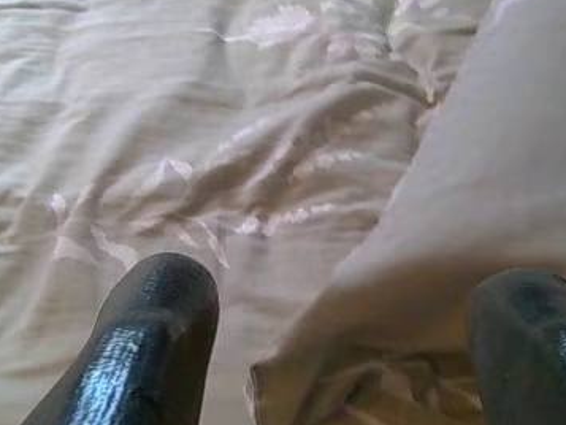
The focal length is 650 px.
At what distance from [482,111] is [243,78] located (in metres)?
0.24

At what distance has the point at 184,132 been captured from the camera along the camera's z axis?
0.47 metres

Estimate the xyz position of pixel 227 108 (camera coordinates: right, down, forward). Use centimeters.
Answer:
(-4.2, -7.8, 49.1)

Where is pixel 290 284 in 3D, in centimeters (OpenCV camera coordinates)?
(0.5, 4.4, 38.5)

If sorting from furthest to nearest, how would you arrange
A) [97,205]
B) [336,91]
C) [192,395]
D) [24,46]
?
[24,46]
[336,91]
[97,205]
[192,395]

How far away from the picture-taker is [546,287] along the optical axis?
86 mm

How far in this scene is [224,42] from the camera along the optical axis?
550 mm

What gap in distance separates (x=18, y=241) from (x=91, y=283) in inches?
2.47

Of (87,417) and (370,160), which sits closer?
(87,417)

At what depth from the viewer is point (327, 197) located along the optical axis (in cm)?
42.8

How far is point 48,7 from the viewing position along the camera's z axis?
590mm

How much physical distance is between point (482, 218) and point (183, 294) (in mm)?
208

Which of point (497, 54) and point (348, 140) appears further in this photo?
point (348, 140)

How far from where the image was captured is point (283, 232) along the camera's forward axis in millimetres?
413

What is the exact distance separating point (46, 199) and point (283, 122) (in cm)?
17.3

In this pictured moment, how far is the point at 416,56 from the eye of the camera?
1.742ft

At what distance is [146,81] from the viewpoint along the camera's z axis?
51.6cm

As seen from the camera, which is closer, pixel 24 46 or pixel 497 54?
pixel 497 54

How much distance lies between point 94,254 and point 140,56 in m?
0.20

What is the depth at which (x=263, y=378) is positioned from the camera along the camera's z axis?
0.987 feet

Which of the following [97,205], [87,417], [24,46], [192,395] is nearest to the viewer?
[87,417]

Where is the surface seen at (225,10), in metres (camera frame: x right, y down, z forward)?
(-0.050, -0.178, 0.579)
